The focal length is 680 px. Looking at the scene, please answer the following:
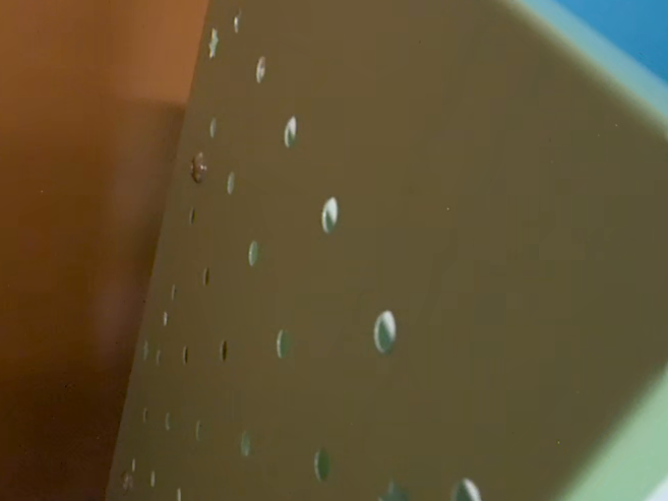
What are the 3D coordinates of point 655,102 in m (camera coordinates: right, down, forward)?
(0.032, -0.013, 0.070)

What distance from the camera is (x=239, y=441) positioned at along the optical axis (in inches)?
6.41

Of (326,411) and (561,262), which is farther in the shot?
(326,411)

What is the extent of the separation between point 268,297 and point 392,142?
5.7 cm

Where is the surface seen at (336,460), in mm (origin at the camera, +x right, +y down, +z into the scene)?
(0, 35, 116)

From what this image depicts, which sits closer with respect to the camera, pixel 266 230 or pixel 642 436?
pixel 642 436

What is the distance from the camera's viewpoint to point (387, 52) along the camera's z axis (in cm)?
11.4

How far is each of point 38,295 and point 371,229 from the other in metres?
0.255

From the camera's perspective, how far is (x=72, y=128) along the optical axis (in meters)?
0.287

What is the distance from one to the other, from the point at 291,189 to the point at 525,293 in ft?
0.253

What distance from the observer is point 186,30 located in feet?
0.944

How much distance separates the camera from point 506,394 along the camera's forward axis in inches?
3.11

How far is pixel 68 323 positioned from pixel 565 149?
1.020 ft

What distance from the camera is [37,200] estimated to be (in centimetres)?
29.6

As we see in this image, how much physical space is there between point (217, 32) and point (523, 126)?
0.516 ft

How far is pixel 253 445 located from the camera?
15.4 cm

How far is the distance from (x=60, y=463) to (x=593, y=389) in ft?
1.272

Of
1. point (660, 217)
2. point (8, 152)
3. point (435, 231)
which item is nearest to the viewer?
point (660, 217)

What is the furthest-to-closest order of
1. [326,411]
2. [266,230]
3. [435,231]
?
[266,230]
[326,411]
[435,231]

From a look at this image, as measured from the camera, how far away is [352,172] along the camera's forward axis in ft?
0.398

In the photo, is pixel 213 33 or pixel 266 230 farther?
pixel 213 33

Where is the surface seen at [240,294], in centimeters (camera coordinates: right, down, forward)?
(-2.4, 1.1, 17.4)

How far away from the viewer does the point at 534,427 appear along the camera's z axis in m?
0.075
